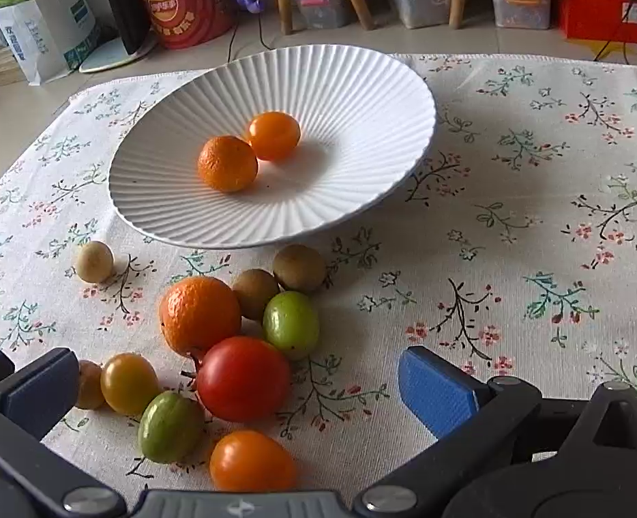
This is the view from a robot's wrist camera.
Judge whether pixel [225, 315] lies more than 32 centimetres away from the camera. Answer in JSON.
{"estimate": false}
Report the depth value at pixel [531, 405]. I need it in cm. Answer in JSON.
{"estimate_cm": 8.3}
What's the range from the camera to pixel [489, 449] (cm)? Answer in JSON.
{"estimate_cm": 7.0}
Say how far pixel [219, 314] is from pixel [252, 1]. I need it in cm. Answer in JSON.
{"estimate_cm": 120.3}
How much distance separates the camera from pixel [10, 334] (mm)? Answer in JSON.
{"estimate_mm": 281}
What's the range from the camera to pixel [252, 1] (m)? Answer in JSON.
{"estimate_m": 1.201}
